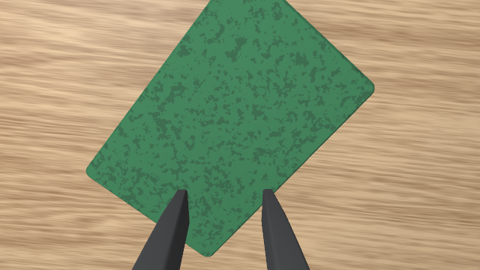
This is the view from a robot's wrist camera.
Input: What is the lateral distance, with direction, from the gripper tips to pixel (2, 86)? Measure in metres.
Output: left 0.110 metres
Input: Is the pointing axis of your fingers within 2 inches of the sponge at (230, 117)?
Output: yes
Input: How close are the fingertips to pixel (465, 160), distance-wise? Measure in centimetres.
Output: about 12.6 centimetres
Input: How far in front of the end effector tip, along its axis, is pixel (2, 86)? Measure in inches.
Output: about 1.8 inches
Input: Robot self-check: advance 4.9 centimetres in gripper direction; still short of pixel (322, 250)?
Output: no
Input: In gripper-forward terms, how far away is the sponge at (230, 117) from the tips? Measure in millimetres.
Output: about 11 millimetres
